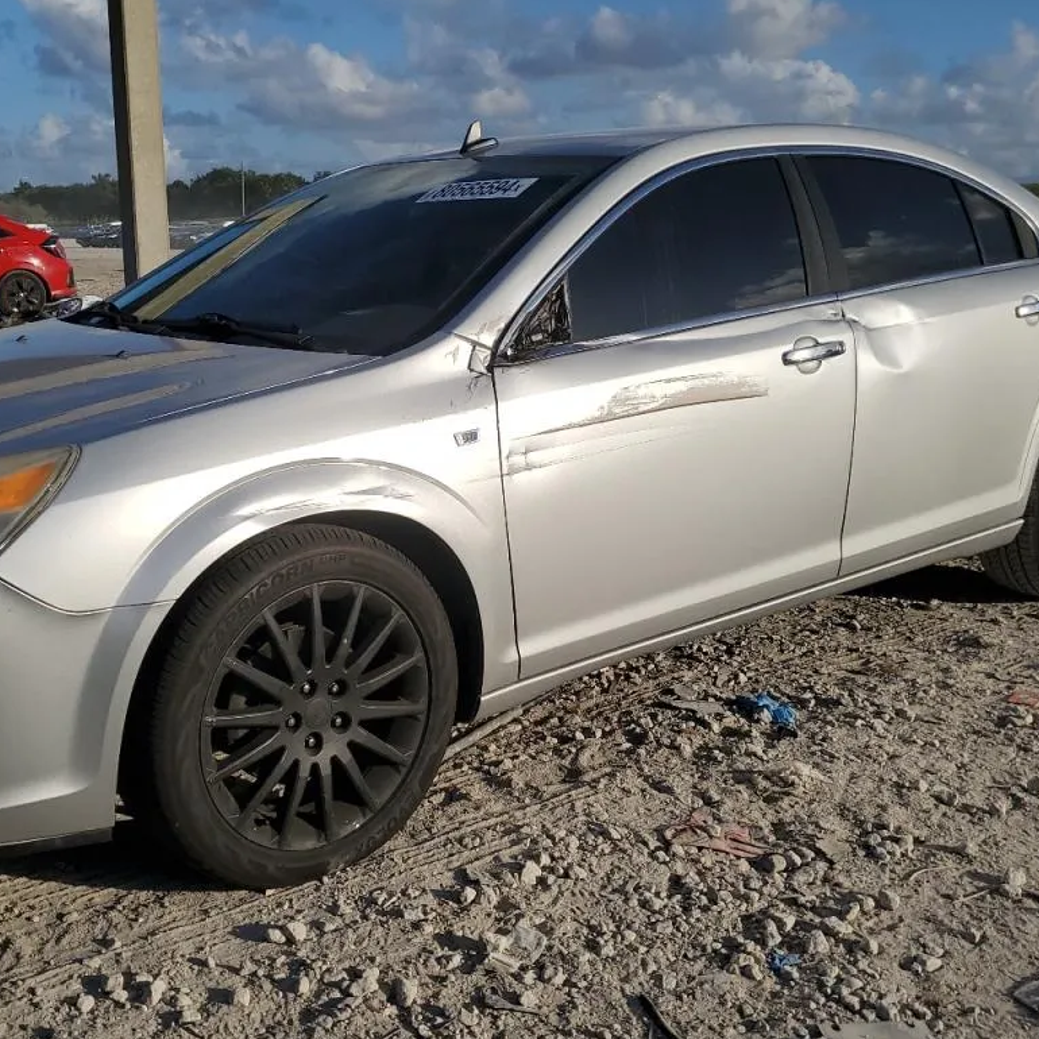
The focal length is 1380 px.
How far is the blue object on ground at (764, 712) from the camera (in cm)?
390.6
